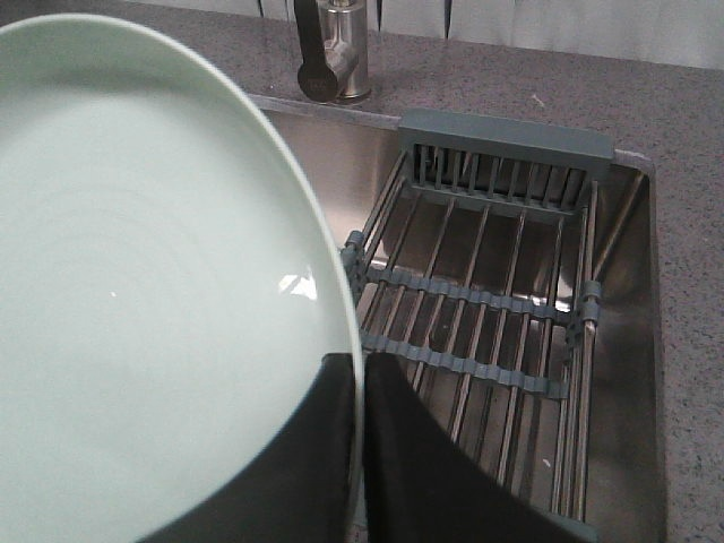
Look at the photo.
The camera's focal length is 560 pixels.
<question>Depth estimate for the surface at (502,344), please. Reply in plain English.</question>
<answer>It's roughly 453 mm from the lens.</answer>
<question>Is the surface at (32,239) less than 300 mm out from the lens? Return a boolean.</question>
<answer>True</answer>
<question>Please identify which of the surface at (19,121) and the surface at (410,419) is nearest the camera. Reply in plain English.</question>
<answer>The surface at (410,419) is closer.</answer>
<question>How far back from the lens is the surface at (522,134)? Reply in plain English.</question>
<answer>512 mm, roughly.</answer>
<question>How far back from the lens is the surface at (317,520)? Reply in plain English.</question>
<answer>Estimated at 61 mm.</answer>
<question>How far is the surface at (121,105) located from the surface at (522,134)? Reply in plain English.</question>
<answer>Roughly 420 mm.</answer>
